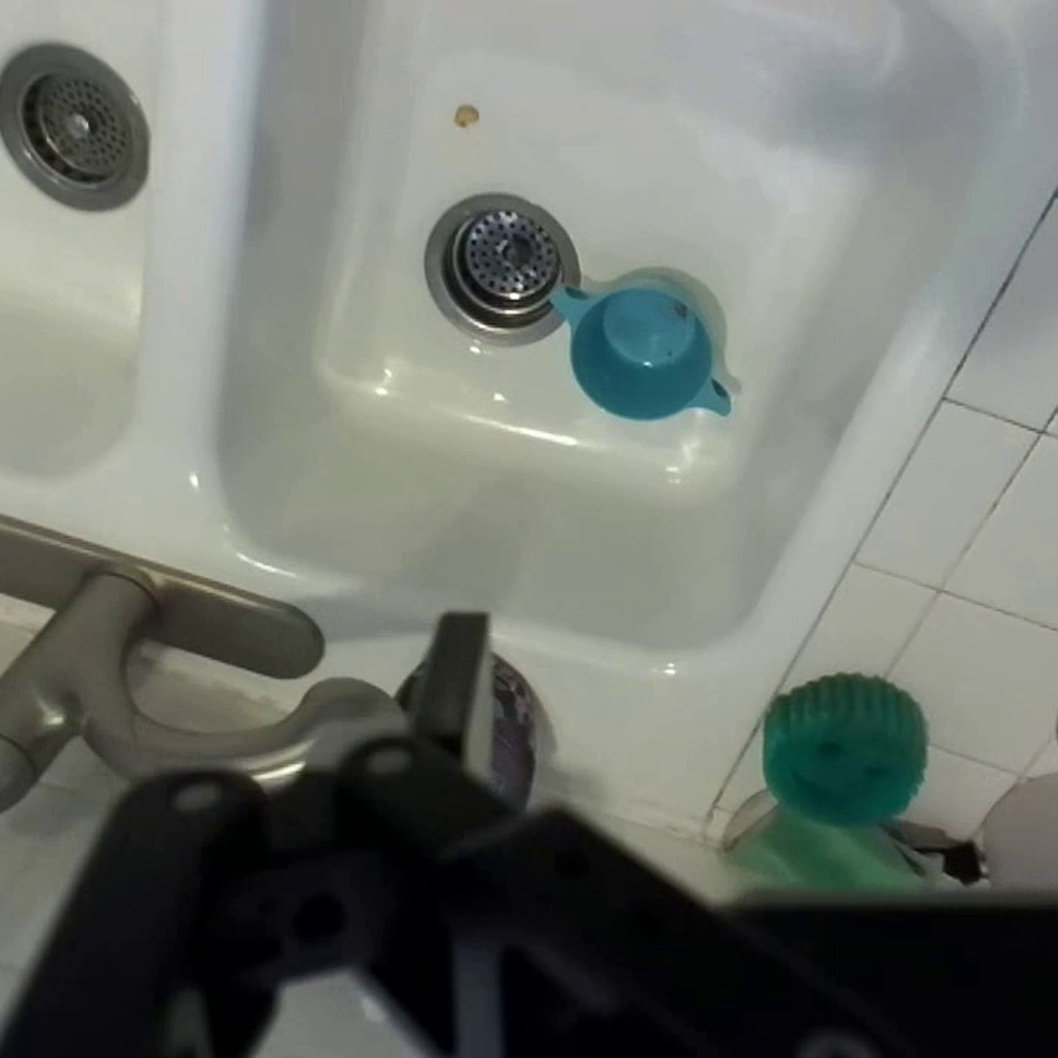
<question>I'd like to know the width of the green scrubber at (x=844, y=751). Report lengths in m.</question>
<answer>about 0.096 m</answer>
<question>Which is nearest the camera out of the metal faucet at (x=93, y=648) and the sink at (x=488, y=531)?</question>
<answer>the metal faucet</answer>
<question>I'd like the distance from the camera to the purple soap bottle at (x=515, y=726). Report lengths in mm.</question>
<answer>about 677 mm</answer>
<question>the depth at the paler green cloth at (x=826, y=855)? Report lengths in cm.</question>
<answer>about 71.2 cm</answer>
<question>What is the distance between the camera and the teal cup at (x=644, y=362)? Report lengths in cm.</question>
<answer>about 76.2 cm</answer>
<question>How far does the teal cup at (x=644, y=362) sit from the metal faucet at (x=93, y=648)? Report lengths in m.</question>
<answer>about 0.403 m</answer>
